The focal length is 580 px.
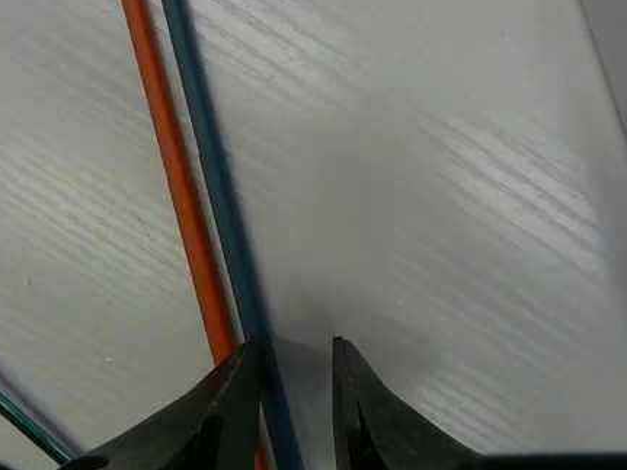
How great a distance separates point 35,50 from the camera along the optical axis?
0.14 meters

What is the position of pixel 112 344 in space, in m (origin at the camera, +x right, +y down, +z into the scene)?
(-0.056, 0.030, 0.158)

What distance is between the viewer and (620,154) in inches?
5.51

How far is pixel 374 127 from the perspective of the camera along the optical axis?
143 mm

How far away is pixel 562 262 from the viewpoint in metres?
0.15

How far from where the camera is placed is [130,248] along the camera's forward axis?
153 millimetres

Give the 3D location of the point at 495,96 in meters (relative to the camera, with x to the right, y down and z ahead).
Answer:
(0.043, -0.033, 0.140)

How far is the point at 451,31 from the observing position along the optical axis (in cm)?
13.8

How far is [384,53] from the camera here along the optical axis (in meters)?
0.14

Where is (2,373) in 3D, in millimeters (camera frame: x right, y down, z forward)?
(-90, 40, 162)

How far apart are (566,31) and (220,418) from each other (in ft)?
0.38

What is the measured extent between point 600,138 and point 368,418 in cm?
9.4

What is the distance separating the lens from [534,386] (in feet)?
0.50

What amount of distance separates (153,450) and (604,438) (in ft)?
0.43

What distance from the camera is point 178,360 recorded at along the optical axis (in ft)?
0.52

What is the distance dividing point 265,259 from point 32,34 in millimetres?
80

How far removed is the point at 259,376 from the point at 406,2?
0.10 metres

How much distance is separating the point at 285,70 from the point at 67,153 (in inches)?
2.36
